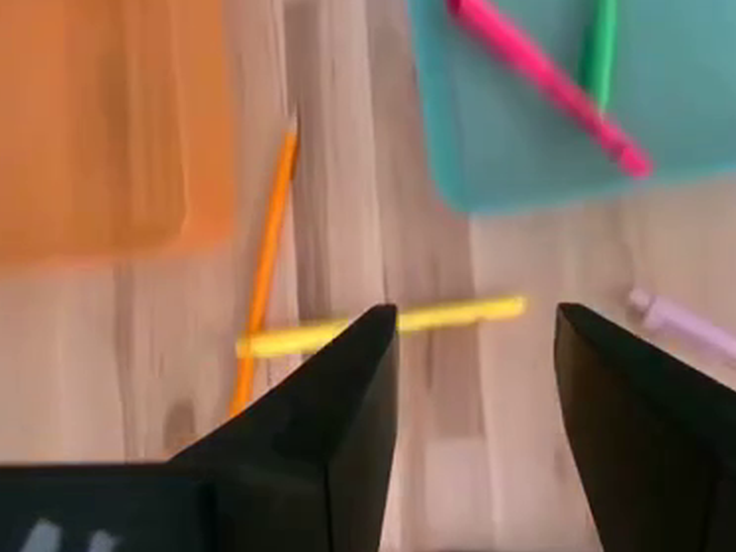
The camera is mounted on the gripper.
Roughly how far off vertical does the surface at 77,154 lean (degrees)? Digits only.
90
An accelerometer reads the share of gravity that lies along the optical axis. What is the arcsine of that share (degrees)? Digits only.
79
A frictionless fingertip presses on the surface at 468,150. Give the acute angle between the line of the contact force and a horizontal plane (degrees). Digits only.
89
